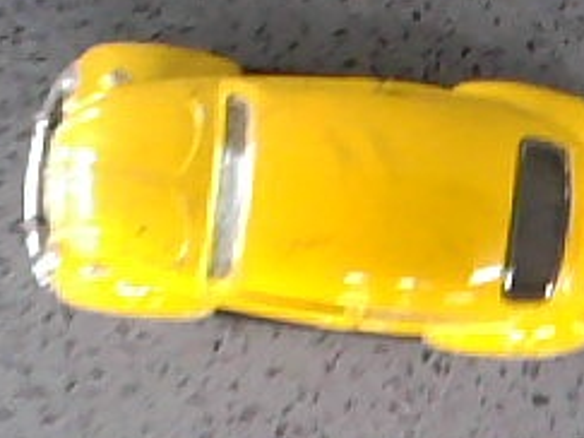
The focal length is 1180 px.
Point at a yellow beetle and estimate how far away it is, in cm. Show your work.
Position in the image: (477, 217)
Opposite edges: (330, 328), (358, 77)
Span in pixels = sqrt((358 - 330)**2 + (328 - 77)**2) = 253 px
Actual span ~ 4.1 cm
Depth = focal length * actual span / span in pixels = 1180 * 4.1 / 253 = 19.1 cm
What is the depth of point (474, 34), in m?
0.220
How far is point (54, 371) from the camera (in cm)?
22.7
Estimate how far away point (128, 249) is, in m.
0.196
